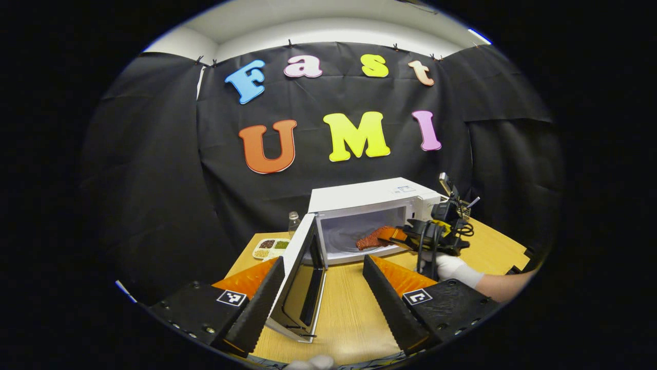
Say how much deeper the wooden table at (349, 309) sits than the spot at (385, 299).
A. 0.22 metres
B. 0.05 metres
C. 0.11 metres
A

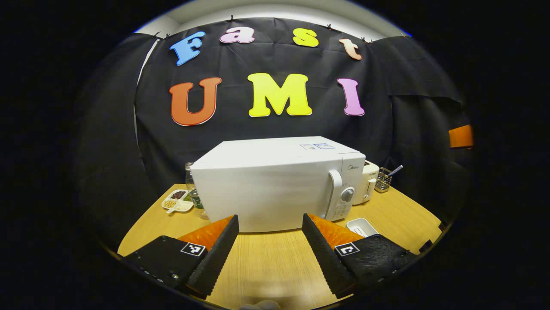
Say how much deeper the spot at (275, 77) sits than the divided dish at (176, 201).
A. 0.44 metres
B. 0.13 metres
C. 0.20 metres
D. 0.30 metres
C

